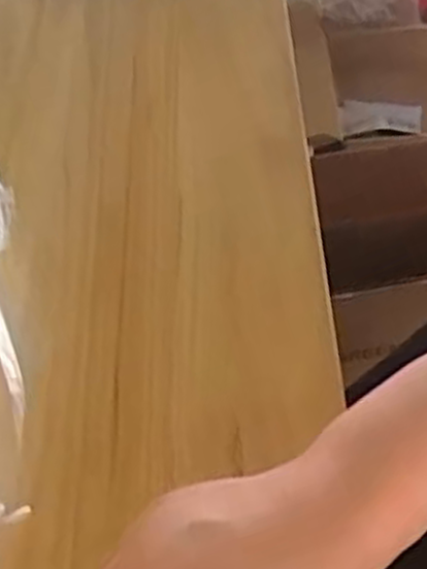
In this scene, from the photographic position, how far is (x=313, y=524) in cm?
31.0

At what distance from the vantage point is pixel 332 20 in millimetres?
1418

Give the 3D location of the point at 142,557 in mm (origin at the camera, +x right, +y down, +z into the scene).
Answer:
(-25, 97, 313)

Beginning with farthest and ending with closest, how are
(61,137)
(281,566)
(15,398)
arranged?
1. (61,137)
2. (15,398)
3. (281,566)

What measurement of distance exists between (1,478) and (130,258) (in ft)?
0.557

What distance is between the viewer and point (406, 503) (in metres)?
0.313

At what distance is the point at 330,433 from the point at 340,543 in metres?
0.043

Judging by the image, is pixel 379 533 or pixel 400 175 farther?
pixel 400 175

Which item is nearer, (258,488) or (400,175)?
(258,488)

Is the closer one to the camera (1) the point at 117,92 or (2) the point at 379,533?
(2) the point at 379,533

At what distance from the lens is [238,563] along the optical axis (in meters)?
0.306

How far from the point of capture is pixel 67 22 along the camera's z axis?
0.694 metres

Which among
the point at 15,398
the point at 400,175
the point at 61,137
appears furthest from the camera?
the point at 400,175

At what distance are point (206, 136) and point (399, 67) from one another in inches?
34.32

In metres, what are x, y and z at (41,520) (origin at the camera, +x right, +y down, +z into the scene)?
(-0.077, 0.106, 0.399)

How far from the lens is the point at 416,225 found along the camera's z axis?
775 millimetres

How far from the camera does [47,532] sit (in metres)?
0.396

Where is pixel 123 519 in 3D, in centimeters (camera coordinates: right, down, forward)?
(-4.1, 10.8, 40.6)

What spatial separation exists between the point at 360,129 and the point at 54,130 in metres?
0.778

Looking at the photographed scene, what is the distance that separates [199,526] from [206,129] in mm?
373

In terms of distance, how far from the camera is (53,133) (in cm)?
62.9

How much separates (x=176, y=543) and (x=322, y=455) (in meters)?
0.063

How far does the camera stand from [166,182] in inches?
22.81
